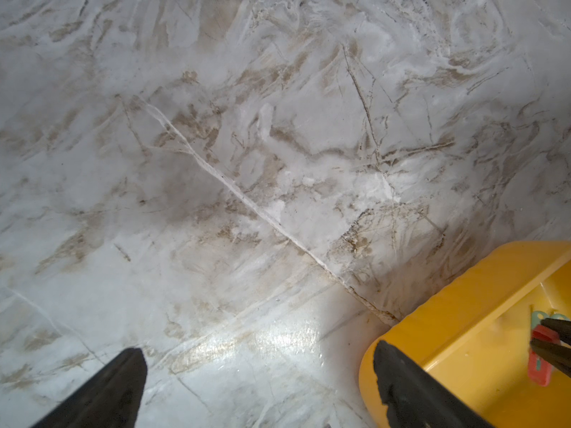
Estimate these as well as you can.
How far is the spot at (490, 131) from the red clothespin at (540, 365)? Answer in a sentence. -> The direct distance between the spot at (490, 131) and the red clothespin at (540, 365) works out to 198 millimeters.
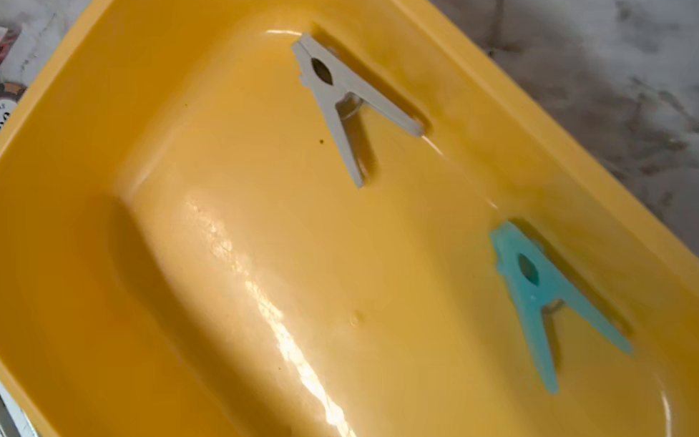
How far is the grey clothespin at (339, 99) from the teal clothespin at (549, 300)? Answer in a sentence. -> The direct distance between the grey clothespin at (339, 99) and the teal clothespin at (549, 300) works out to 100 millimeters.
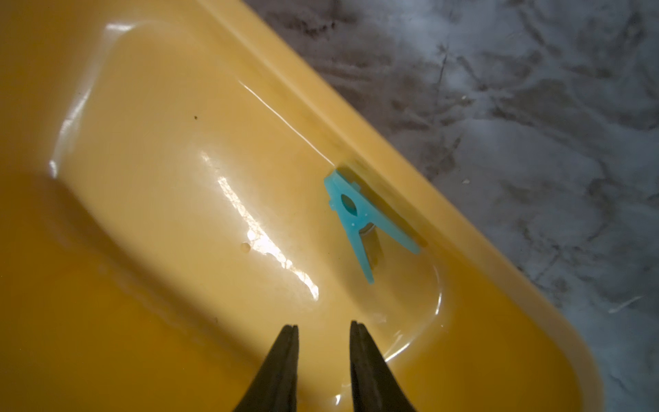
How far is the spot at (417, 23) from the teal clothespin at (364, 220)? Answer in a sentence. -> The direct distance between the spot at (417, 23) and the teal clothespin at (364, 220) works out to 83 millimeters.
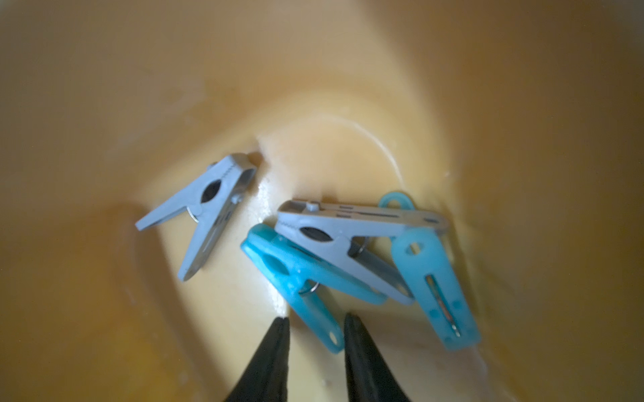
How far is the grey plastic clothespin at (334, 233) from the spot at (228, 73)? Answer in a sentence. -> The direct distance between the grey plastic clothespin at (334, 233) and the spot at (228, 73) works out to 67 millimeters.
